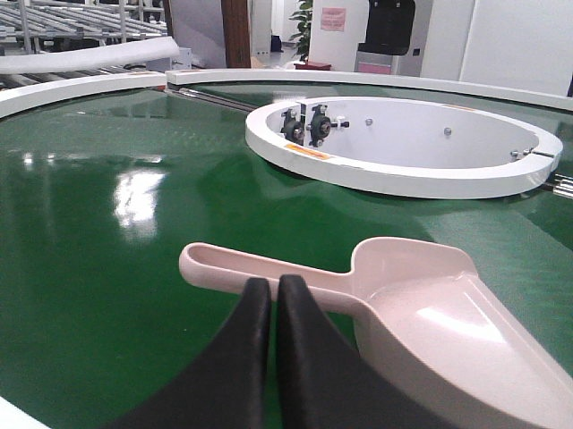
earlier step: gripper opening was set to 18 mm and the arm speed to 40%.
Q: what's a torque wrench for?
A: it tightens a bolt or nut to a specific torque so it isn't too loose or too tight.
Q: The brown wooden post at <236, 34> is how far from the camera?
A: 1942 mm
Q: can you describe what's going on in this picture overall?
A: a shiny dark green surface fills most of the view, with a smooth pale pink molded piece in front and a white, rounded, rimmed shape behind it that has a couple of dark fittings inside. dark gripper fingers poke in from the bottom edge. further back there's some metal framing, pale panels and a bit of greenery.
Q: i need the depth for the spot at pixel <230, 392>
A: 68 mm
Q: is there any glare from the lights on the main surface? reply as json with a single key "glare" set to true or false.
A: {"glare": true}
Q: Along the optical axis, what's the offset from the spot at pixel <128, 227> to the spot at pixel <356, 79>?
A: 1207 mm
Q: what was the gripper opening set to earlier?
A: 18 mm
